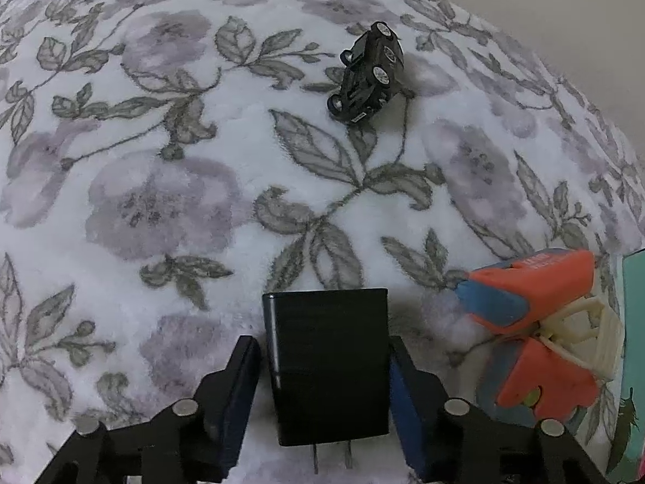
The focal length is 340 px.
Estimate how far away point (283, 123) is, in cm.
15.8
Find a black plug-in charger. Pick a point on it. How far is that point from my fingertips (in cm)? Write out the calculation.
Where the fingertips would meet: pixel (316, 346), depth: about 13.1 cm
Black plug-in charger: pixel (327, 370), depth: about 10.3 cm
Forward = object depth - fingertip depth = 10.3 - 13.1 = -2.8 cm
Right of the fingertips: about 0.4 cm
Down from the fingertips: about 0.1 cm
Straight-line distance = sqrt(forward^2 + right^2 + down^2) = sqrt((-2.8)^2 + 0.4^2 + 0.1^2) = 2.8 cm
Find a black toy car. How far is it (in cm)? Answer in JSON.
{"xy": [367, 81], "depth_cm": 13.9}
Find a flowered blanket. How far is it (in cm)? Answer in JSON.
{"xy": [111, 190], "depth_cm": 13.3}
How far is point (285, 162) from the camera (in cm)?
15.1
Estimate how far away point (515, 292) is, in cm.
11.4
